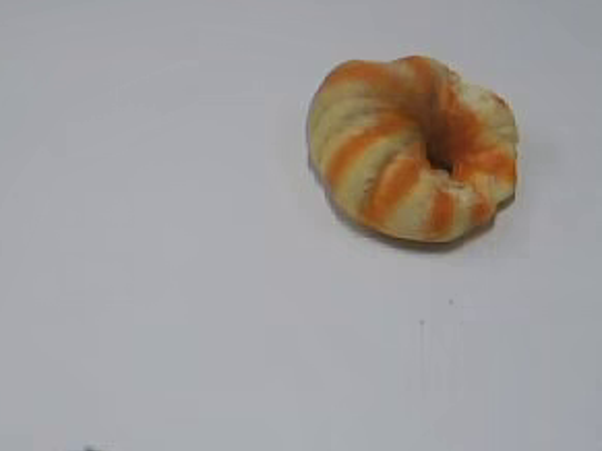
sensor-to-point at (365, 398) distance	0.419 meters
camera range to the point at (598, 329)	0.449 meters
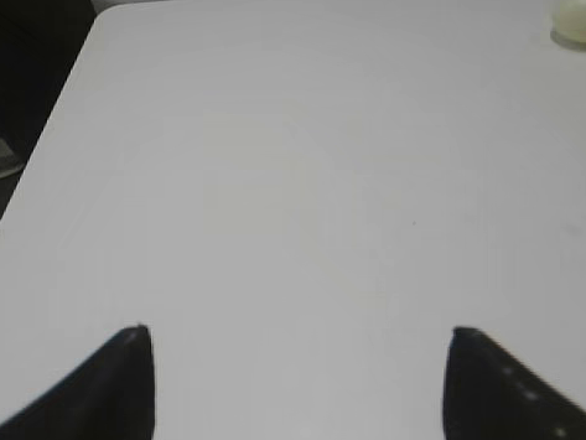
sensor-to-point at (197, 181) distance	0.503 meters
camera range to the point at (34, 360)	0.406 meters
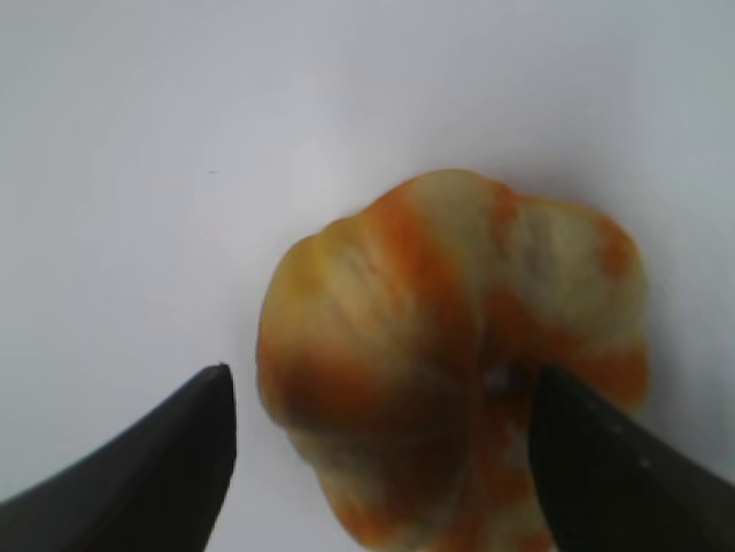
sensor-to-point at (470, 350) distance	0.122 meters
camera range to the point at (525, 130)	0.159 meters
